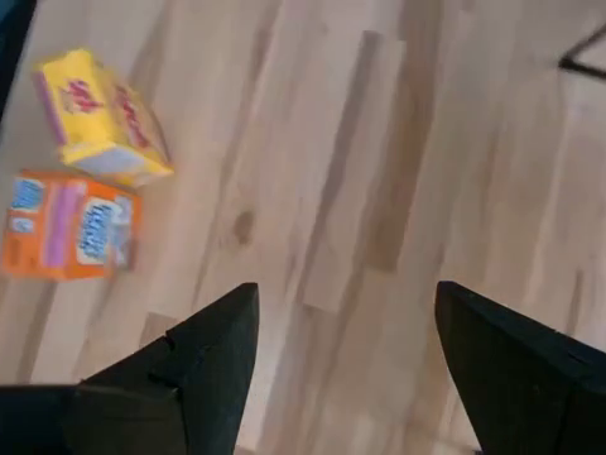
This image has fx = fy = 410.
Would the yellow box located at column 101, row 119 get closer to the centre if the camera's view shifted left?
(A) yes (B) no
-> A
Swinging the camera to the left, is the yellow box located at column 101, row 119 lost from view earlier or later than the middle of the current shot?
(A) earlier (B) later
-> B
